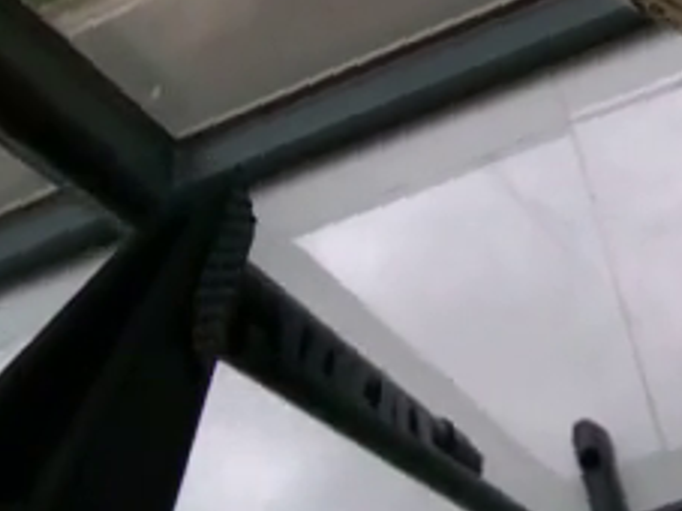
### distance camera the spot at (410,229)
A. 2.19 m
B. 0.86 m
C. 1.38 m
C.

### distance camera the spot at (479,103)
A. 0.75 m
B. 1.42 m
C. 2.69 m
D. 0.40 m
B.

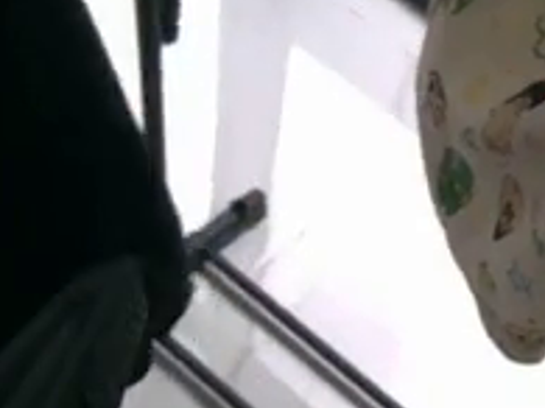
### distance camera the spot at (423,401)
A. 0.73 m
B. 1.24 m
B.

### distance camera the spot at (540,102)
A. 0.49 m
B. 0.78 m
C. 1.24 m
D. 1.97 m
A.

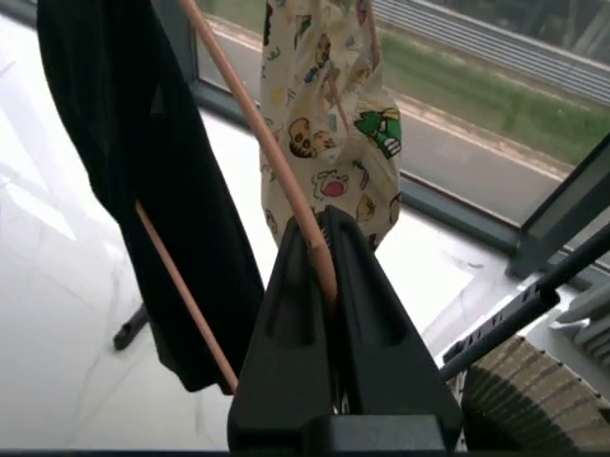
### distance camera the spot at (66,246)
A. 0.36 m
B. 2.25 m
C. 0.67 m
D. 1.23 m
D.

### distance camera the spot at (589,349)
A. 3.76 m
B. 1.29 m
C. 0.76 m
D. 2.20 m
B.

